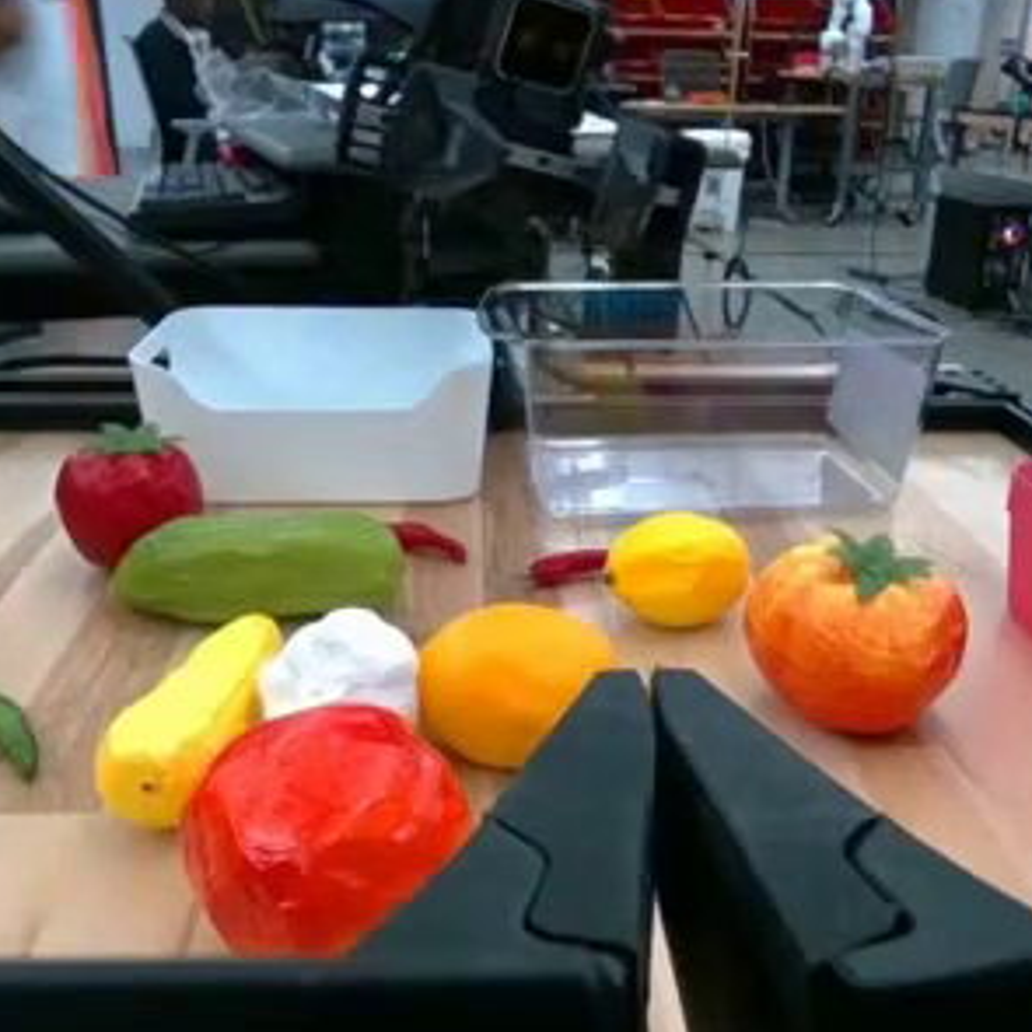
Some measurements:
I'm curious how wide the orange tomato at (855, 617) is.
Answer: 74 mm wide.
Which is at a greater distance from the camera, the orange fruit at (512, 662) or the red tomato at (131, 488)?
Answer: Looks like the red tomato.
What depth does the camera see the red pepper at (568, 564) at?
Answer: Approximately 542 mm.
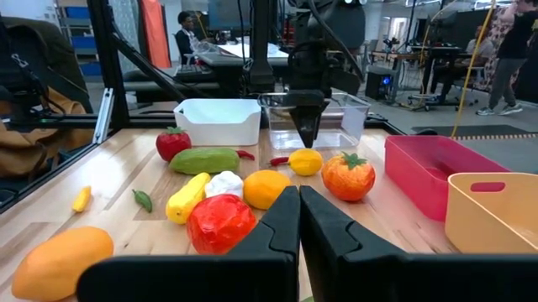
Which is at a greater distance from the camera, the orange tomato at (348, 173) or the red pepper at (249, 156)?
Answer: Looks like the red pepper.
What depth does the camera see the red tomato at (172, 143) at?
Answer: Approximately 506 mm.
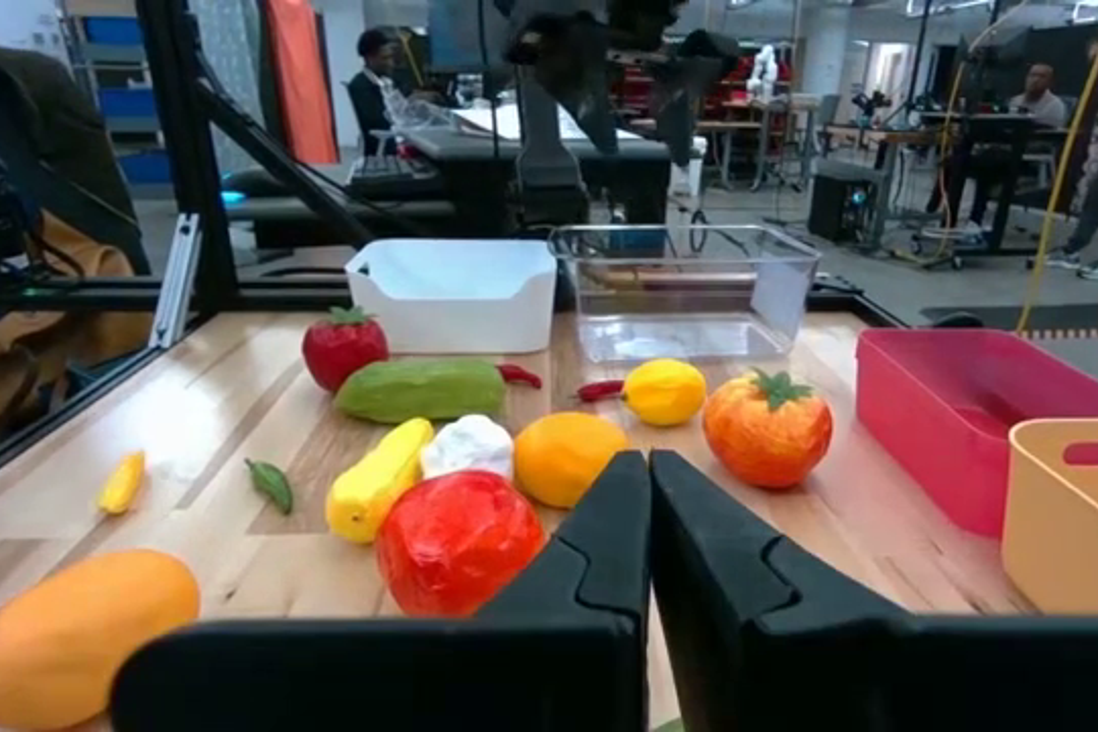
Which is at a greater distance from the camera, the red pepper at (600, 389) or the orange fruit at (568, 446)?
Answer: Looks like the red pepper.
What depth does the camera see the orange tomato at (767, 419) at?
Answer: Approximately 402 mm.
